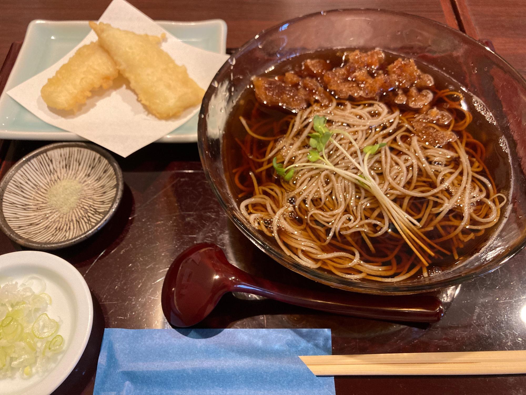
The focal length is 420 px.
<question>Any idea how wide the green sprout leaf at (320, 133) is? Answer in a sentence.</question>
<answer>My estimate is 0.014 m.</answer>
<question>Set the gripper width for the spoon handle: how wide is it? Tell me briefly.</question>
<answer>Approximately 0.014 m.</answer>
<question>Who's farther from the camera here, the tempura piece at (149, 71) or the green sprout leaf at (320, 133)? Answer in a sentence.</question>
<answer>My answer is the tempura piece.</answer>
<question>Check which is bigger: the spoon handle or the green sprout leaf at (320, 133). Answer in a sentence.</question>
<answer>The spoon handle wins.</answer>
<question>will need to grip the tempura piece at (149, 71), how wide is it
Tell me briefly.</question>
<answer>Around 0.041 m, I'd say.</answer>
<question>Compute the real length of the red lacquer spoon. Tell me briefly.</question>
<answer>Roughly 0.167 m at its longest.</answer>
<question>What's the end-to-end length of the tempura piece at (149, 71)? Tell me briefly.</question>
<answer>Somewhere around 0.107 m.</answer>
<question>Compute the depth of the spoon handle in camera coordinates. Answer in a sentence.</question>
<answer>The spoon handle sits about 0.253 m away.</answer>
